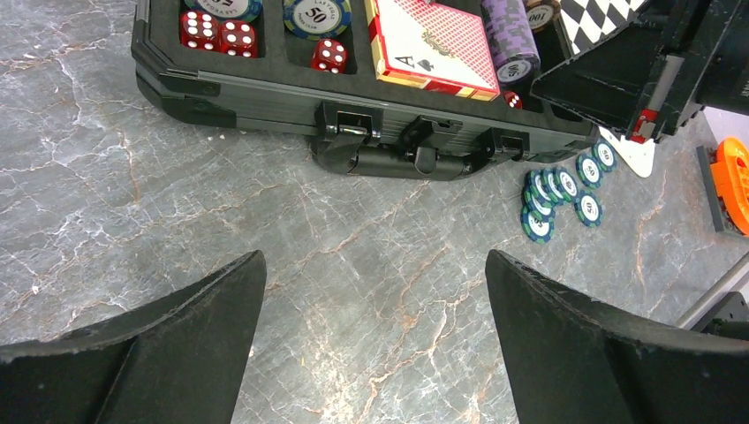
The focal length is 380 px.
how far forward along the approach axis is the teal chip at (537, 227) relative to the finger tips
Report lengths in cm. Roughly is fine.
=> 13 centimeters.
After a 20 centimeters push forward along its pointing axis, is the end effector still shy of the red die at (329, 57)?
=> nope
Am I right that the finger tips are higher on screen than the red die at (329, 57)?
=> Nope.
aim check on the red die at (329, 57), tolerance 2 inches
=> yep
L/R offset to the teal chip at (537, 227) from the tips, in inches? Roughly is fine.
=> Estimate: 6 inches to the right.
